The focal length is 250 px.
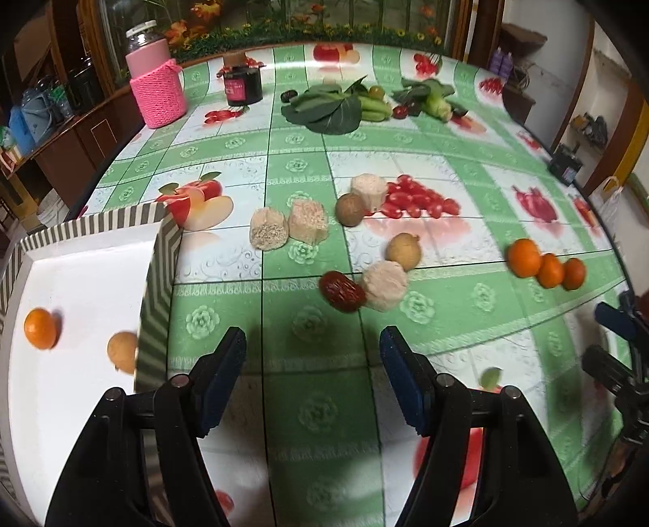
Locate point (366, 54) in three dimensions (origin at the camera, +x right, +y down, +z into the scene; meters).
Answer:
(0.108, -0.421, 0.356)

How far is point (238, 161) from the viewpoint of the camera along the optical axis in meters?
0.23

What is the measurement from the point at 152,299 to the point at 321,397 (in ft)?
0.35

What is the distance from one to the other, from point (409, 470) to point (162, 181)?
318 mm

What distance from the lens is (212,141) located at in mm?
256

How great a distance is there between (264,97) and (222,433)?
42.8 cm

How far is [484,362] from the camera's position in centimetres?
12.4

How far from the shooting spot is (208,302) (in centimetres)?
15.0

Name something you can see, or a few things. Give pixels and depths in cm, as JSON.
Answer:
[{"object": "dark jar", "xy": [243, 82], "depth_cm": 28.3}, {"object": "brown round fruit", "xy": [121, 352], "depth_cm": 10.7}, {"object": "red date", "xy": [342, 292], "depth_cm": 13.8}, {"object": "pink-sleeved jar", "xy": [156, 79], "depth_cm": 23.2}]

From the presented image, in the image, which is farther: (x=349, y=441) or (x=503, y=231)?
(x=503, y=231)

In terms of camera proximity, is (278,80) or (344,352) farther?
(278,80)

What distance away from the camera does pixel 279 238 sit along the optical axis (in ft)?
0.54

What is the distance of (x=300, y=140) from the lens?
9.76 inches

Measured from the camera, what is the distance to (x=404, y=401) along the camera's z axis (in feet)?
0.26

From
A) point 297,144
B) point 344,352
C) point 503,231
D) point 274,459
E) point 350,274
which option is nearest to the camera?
point 274,459

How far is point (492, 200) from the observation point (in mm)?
205

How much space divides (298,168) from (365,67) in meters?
0.36

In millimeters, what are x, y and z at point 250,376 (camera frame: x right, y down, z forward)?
(-34, 61, 126)
